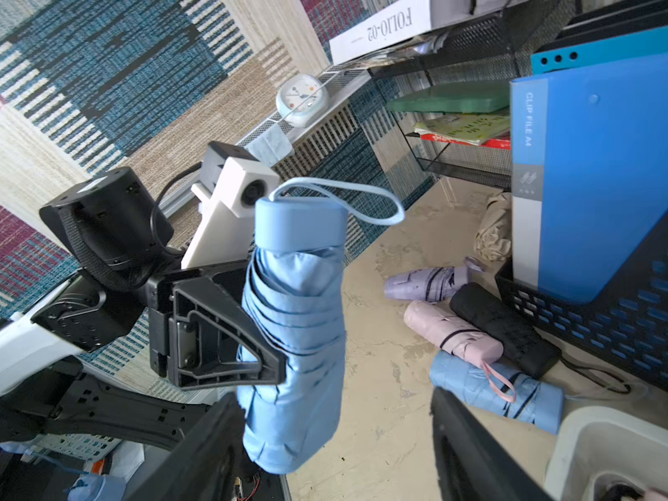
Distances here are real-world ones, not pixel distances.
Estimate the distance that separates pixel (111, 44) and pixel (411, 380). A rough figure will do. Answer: 76 cm
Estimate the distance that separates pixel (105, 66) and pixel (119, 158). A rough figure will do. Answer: 15 cm
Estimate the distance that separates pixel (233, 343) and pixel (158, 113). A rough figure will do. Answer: 56 cm
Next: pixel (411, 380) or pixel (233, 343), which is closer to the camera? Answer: pixel (233, 343)
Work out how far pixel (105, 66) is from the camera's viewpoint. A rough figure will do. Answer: 50 cm
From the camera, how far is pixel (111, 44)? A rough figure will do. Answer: 49 cm
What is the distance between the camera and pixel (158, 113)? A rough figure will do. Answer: 56 cm
